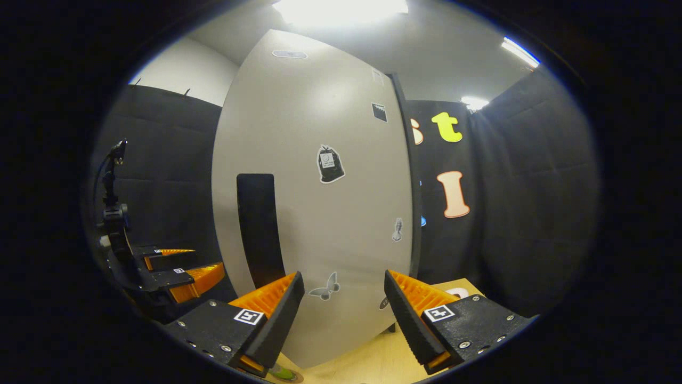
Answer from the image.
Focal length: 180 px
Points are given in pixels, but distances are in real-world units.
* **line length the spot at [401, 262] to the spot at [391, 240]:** 8.0 cm
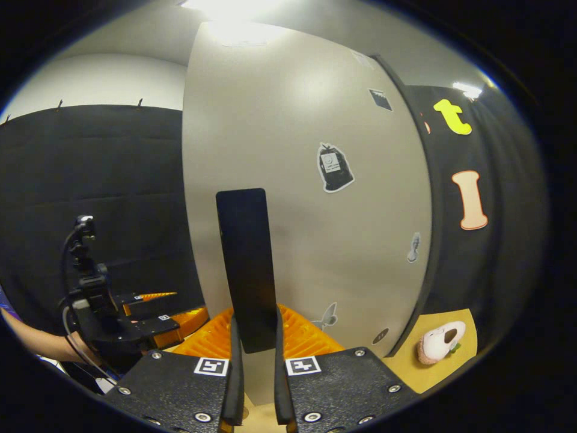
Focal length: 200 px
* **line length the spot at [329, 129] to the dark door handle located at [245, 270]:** 15.1 cm
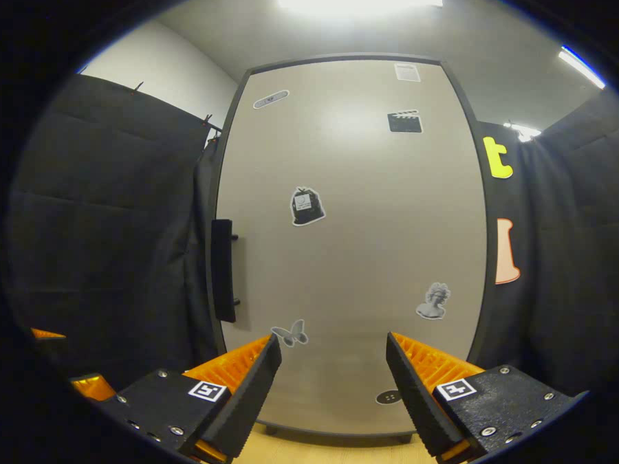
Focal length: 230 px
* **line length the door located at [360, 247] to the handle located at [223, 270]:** 17.1 cm
